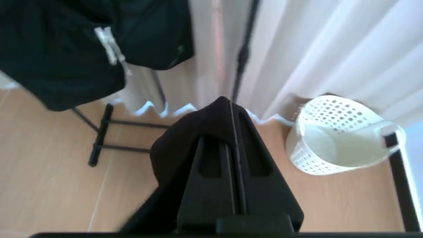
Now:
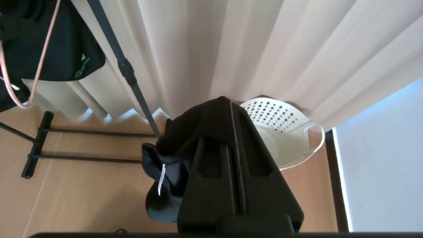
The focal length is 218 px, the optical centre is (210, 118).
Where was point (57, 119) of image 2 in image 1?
[117, 111]
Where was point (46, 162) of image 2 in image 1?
[109, 153]
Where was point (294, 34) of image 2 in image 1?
[398, 26]
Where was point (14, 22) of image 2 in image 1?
[140, 9]
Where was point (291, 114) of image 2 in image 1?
[359, 113]
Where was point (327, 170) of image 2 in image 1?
[389, 174]
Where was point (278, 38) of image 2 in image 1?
[379, 31]
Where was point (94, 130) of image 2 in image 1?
[152, 124]
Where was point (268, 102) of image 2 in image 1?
[334, 101]
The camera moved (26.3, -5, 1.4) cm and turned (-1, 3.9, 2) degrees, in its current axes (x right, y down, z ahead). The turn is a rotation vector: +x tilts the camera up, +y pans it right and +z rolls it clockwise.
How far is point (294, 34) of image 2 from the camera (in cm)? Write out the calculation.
In image 1: (398, 26)
Lens distortion: small
Corrected for the turn = (398, 26) rotated by (1, -3.9, -2) degrees = (372, 21)
Shift in x = 372 - 294 = 78 px
Pixels from centre = 372 - 210 = 162 px
Depth = (focal length * move right - pixels from centre * move ahead) / shift = (218 * 26.3 - 162 * 1.4) / 78 = (5733.4 - 226.8) / 78 = 5506.6 / 78 = 70.6 cm
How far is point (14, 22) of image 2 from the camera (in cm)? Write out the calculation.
In image 1: (140, 9)
Lens distortion: small
Corrected for the turn = (140, 9) rotated by (1, -3.9, -2) degrees = (119, 4)
Shift in x = 119 - 14 = 105 px
Pixels from centre = 119 - 210 = -91 px
Depth = (focal length * move right - pixels from centre * move ahead) / shift = (218 * 26.3 - (-91) * 1.4) / 105 = (5733.4 - (-127.4)) / 105 = 5860.8 / 105 = 55.8 cm
